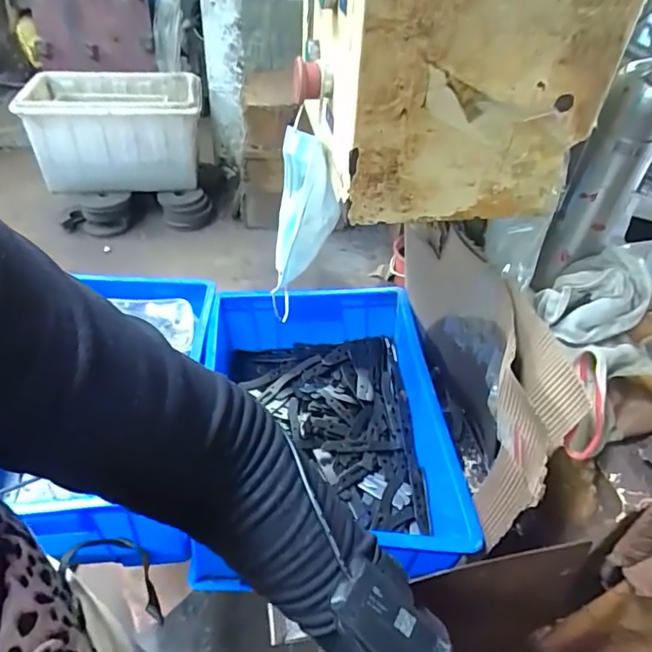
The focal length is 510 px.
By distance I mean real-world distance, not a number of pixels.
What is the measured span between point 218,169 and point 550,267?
6.775 ft

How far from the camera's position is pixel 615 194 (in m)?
0.511

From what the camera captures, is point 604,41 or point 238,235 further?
point 238,235

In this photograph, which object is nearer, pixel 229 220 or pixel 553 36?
pixel 553 36

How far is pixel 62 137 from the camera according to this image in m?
2.033

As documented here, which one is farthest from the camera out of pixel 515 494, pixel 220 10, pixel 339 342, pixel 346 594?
pixel 220 10

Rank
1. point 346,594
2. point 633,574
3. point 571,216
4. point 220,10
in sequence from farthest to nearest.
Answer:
1. point 220,10
2. point 571,216
3. point 633,574
4. point 346,594

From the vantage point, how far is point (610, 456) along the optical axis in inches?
17.69

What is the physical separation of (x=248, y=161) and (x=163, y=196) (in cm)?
39.6

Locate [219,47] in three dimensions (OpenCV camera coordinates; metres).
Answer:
(-0.450, -1.177, 2.166)

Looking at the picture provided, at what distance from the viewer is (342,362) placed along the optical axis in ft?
2.623

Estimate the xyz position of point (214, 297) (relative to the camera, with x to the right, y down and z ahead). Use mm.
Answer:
(-171, -44, 788)

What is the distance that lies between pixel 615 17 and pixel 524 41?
0.069 meters

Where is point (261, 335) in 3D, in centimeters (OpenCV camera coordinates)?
(-10.7, 1.6, 84.3)

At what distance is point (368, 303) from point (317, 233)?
300mm

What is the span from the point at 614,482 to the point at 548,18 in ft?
1.207

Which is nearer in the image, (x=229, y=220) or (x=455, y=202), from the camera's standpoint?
(x=455, y=202)

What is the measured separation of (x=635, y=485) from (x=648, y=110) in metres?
0.328

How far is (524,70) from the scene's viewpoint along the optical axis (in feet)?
1.231

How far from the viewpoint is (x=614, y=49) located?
1.259ft

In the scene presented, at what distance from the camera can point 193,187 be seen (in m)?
2.199

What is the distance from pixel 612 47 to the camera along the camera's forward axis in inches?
15.04

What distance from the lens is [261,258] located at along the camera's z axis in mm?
2109
